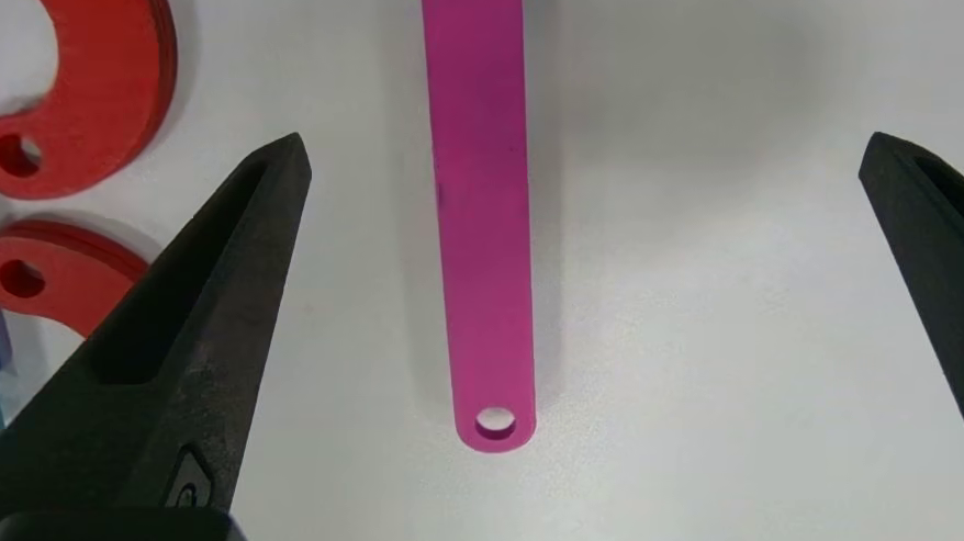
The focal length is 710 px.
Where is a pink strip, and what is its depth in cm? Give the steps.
Pixel: (479, 159)
Opposite edges: (433, 168), (529, 162)
Size in the image = sqrt((529 - 433)^2 + (168 - 162)^2) = 96 px
Real size: about 2.0 cm
Distance from the camera = focal length * real size / size in the image = 710 * 2.0 / 96 = 14.8 cm
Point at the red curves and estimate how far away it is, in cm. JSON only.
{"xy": [74, 29], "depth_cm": 13.9}
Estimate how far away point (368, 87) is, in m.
0.154
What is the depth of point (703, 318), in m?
0.176
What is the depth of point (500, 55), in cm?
14.3
